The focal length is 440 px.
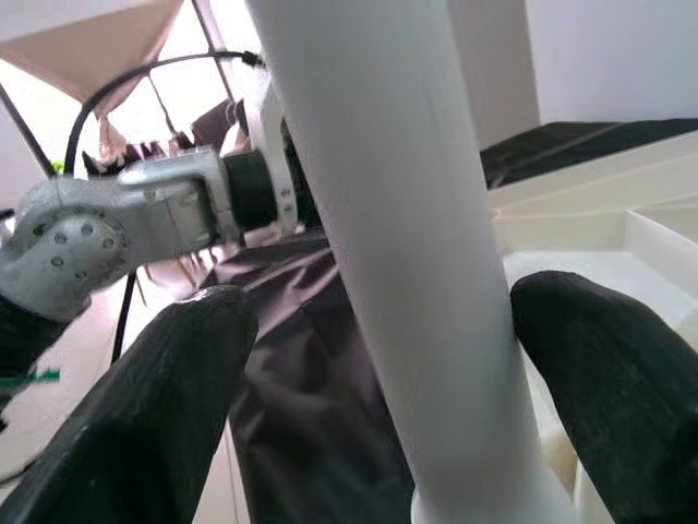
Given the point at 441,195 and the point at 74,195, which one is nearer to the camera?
the point at 441,195

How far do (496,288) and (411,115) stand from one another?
0.038 metres

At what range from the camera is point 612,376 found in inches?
2.63

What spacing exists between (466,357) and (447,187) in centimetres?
3.3

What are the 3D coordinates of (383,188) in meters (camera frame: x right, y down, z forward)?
(0.006, -0.012, 0.077)

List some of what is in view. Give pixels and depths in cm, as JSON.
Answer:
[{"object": "leg", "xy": [404, 240], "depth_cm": 7.9}]

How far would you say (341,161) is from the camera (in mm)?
76

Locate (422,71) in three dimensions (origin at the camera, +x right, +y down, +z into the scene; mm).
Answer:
(12, -30, 74)

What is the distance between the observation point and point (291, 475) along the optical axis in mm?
254

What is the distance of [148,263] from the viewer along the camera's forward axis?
251 mm

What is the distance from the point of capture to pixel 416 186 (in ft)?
0.252

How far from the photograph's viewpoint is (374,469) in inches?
9.46

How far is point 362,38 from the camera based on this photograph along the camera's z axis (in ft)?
0.231

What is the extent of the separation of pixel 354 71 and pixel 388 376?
60mm

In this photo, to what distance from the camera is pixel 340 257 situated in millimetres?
89

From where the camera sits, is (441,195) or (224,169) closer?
(441,195)

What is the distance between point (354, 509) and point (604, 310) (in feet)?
0.642
